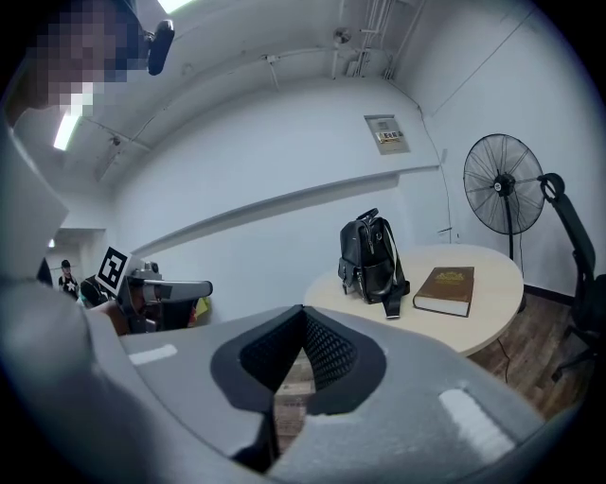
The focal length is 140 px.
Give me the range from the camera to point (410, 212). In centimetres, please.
139.7
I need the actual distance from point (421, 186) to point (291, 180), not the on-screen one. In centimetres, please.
151.3
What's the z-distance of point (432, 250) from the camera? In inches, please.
28.3
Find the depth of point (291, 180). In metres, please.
1.356
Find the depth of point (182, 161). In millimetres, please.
1387
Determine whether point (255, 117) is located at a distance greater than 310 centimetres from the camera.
nope
